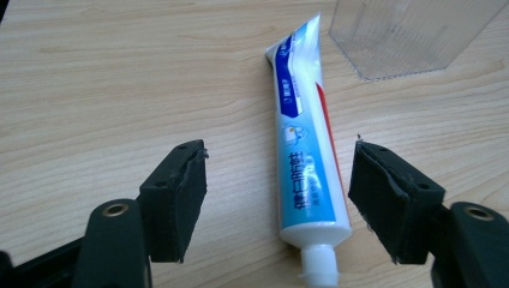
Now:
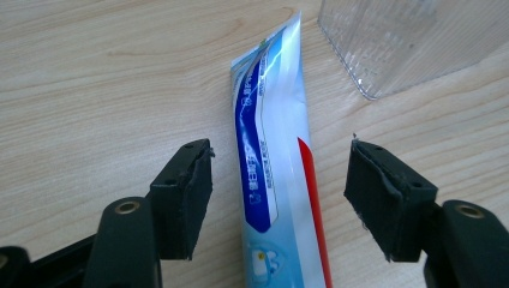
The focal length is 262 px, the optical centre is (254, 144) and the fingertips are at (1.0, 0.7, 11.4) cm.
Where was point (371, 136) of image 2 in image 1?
[366, 102]
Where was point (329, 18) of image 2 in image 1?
[336, 31]
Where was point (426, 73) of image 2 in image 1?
[406, 69]
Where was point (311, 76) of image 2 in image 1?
[323, 63]
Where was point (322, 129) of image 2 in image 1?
[331, 93]
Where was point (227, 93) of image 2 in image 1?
[263, 66]
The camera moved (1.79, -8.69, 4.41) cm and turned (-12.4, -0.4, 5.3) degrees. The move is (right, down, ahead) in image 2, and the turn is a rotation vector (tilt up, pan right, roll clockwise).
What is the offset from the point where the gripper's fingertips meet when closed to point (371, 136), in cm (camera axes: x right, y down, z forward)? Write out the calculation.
Match in image 1: (366, 102)
Lens distortion: small
Without the rotation = (366, 102) rotated by (12.4, 0.4, -5.3) degrees = (368, 29)
Shift in y = 29 - 136 = -107 px
Pixels from centre = 29 - 144 = -115 px
Depth = (focal length × move down - pixels from centre × move ahead) / shift = (262 × (-8.69) - (-115) × 4.41) / (-107) = (-2276.78 - (-507.15)) / (-107) = -1769.63 / (-107) = 16.5 cm
Right of the camera = (x - centre x) × depth / focal length = (371 - 254) × 16.5 / 262 = 7.4 cm
Down from the camera = (y - centre y) × depth / focal length = (136 - 144) × 16.5 / 262 = -0.5 cm
From the fingertips = (right, down, depth) - fingertips = (7.4, -0.5, 16.5) - (1.0, 0.7, 11.4) = (6.4, -1.2, 5.1) cm
Between the fingers? no
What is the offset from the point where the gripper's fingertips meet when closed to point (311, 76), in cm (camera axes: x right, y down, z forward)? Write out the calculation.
Match in image 1: (323, 63)
Lens distortion: small
Without the rotation = (323, 63) rotated by (12.4, 0.4, -5.3) degrees = (321, -12)
Shift in y = -12 - 76 = -88 px
Pixels from centre = -12 - 144 = -156 px
Depth = (focal length × move down - pixels from centre × move ahead) / shift = (262 × (-8.69) - (-156) × 4.41) / (-88) = (-2276.78 - (-687.96)) / (-88) = -1588.82 / (-88) = 18.1 cm
Right of the camera = (x - centre x) × depth / focal length = (311 - 254) × 18.1 / 262 = 3.9 cm
Down from the camera = (y - centre y) × depth / focal length = (76 - 144) × 18.1 / 262 = -4.7 cm
From the fingertips = (right, down, depth) - fingertips = (3.9, -4.7, 18.1) - (1.0, 0.7, 11.4) = (2.9, -5.4, 6.7) cm
Between the fingers? no
